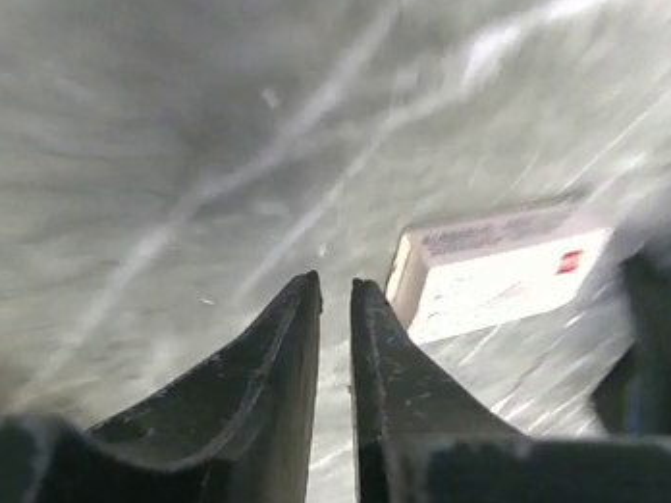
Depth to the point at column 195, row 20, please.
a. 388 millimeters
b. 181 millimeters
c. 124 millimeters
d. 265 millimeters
c
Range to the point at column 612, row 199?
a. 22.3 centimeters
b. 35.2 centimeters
a
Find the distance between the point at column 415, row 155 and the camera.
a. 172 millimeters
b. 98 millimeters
a
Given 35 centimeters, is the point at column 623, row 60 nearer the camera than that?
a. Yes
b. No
a
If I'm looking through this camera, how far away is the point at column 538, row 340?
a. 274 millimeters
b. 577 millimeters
a
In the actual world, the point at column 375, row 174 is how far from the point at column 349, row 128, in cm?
1.7 centimeters.
